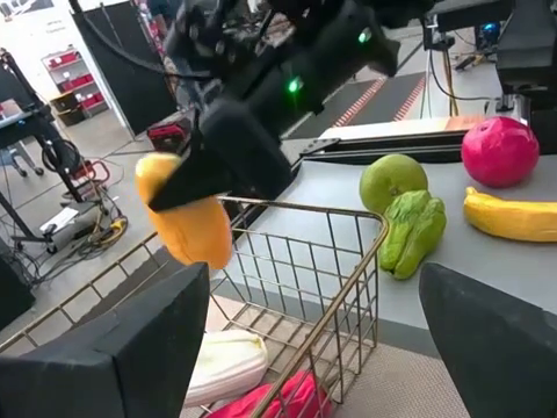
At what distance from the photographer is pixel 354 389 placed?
0.292 metres

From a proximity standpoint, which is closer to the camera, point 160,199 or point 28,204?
point 160,199

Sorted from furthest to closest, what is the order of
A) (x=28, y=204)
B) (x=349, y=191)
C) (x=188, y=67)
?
(x=28, y=204), (x=349, y=191), (x=188, y=67)

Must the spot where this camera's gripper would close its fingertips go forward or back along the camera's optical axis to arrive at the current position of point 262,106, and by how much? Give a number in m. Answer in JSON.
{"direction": "forward", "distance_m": 0.153}

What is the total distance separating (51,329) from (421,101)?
295.7 centimetres

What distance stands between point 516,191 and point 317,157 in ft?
1.067

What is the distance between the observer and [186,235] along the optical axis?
29.0cm

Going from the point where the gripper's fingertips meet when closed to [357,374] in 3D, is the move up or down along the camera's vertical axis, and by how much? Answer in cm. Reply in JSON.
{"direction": "down", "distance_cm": 11.3}

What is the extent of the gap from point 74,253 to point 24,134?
969mm

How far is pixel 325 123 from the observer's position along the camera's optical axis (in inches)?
132.29

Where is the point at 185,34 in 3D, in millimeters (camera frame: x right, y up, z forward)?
(-60, 112, 240)

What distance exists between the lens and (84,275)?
2.420 meters

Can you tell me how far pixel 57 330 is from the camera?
1980mm

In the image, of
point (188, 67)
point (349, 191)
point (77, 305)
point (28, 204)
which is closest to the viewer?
point (188, 67)

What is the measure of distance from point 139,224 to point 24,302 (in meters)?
0.863

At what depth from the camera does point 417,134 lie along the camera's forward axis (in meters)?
0.626

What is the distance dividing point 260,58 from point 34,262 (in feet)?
9.992

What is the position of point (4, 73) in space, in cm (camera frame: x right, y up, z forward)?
(-192.8, 95.0, 263.9)

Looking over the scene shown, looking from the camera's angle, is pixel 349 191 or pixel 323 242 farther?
pixel 349 191

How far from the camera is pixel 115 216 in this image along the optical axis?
3034 mm

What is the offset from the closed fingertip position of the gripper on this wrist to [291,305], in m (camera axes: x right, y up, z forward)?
(0.003, -0.082, 0.286)

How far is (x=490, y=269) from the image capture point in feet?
1.139

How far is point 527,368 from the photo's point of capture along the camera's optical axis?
0.066 meters

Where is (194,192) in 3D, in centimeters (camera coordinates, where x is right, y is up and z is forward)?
(-5.9, 1.2, 26.7)

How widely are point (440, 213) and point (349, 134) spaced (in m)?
0.393

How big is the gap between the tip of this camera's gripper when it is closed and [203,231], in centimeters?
19.7

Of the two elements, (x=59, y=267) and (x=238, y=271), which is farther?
(x=59, y=267)
